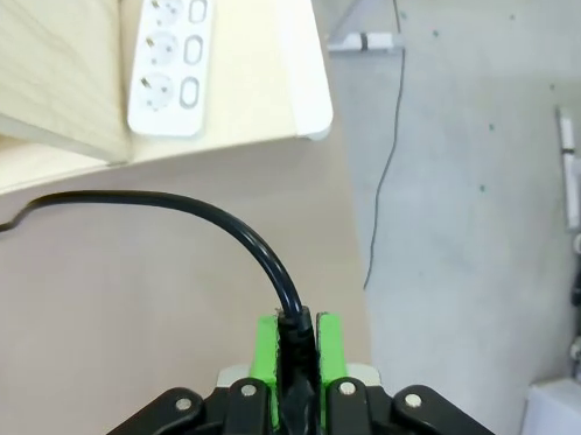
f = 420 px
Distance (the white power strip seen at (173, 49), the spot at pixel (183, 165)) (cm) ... 13.8
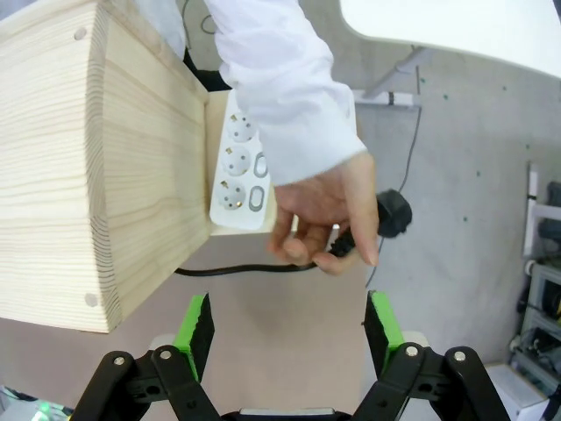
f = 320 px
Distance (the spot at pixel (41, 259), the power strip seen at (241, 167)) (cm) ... 27.1
